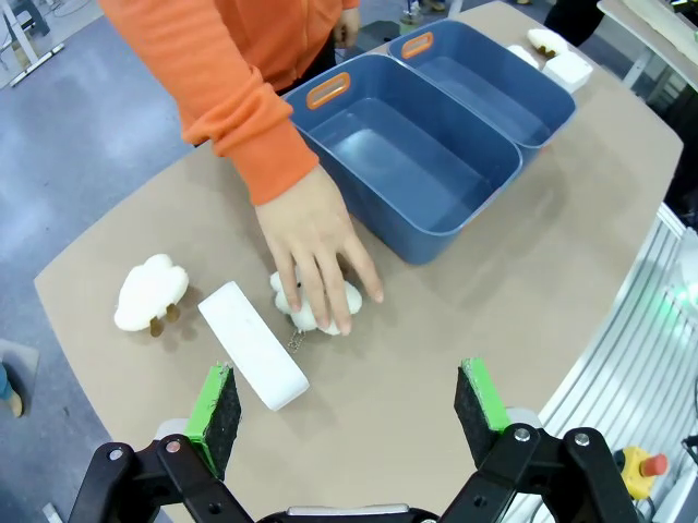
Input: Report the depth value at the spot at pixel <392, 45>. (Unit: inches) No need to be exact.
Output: 22in
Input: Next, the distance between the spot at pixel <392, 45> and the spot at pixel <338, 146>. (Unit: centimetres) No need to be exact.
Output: 19cm
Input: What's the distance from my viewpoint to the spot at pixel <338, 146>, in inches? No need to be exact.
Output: 22in
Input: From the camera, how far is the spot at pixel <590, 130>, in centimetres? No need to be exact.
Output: 64cm
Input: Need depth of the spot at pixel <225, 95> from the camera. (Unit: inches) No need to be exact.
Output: 13in
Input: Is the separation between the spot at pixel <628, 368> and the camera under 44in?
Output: yes
